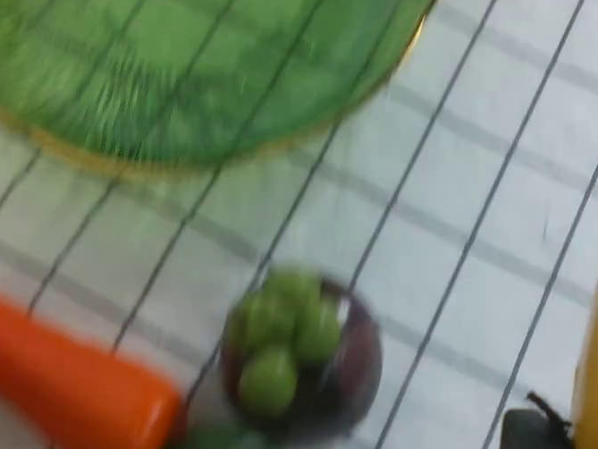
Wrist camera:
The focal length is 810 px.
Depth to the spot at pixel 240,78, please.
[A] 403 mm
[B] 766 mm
[A]
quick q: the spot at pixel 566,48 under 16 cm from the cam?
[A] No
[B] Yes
[A]
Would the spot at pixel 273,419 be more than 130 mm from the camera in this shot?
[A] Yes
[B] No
[A]
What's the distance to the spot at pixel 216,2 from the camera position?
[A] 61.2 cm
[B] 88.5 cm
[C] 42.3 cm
[C]
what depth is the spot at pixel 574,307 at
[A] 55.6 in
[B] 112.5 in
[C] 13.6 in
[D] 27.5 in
[C]
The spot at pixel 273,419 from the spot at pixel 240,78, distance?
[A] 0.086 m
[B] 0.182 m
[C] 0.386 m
[B]
